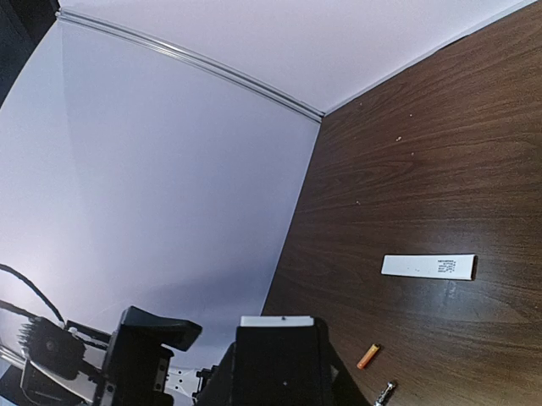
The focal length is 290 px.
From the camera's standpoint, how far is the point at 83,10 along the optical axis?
24.03 inches

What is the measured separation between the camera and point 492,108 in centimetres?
29.3

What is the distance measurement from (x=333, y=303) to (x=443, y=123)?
34.9 centimetres

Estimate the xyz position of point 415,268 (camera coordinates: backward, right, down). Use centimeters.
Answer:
(-33.9, 18.3, 8.8)

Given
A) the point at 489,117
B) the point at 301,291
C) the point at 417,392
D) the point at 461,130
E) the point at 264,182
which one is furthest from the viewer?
the point at 264,182

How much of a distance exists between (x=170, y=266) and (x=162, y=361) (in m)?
0.519

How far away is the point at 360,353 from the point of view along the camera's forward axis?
0.366 metres

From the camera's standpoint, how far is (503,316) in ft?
0.672

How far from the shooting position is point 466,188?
1.009 ft

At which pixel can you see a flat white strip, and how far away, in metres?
[428,266], 0.321 metres

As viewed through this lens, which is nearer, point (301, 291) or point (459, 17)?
point (459, 17)

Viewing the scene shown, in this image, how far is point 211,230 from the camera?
0.756 metres

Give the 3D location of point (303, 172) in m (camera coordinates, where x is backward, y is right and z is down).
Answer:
(-0.869, 0.086, -0.086)

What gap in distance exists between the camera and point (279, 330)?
8.6 centimetres

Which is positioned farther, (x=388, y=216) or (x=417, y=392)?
(x=388, y=216)

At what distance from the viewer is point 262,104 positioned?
83.4 centimetres

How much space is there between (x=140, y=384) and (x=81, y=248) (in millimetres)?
589

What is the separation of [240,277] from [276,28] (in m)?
0.644
